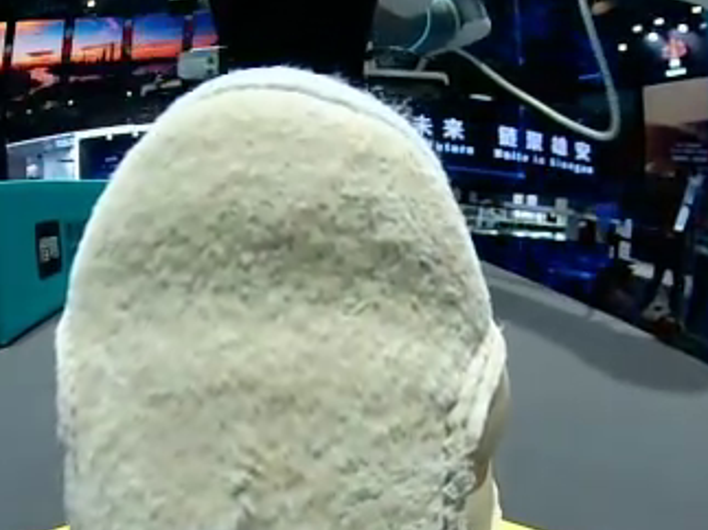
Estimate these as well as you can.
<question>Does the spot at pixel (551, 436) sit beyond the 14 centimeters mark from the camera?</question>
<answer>yes</answer>
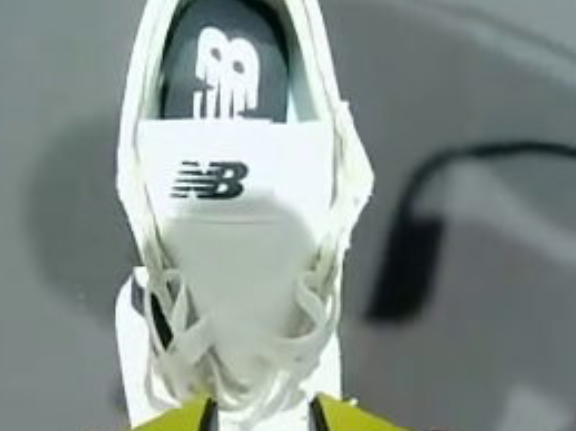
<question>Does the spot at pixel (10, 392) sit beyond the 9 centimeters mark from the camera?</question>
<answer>yes</answer>
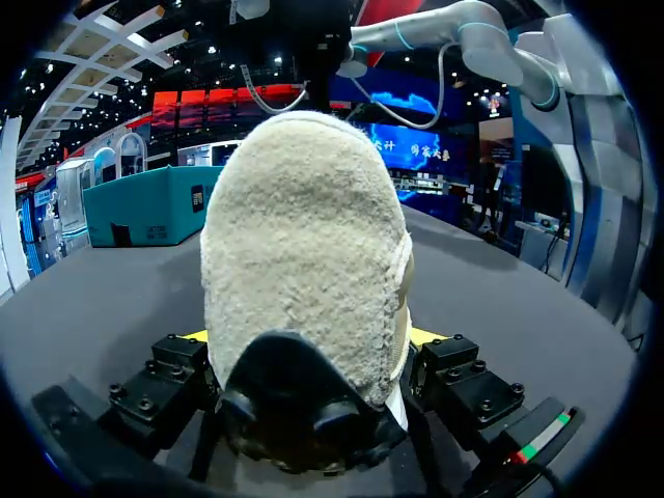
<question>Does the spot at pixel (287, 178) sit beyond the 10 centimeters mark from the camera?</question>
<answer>no</answer>
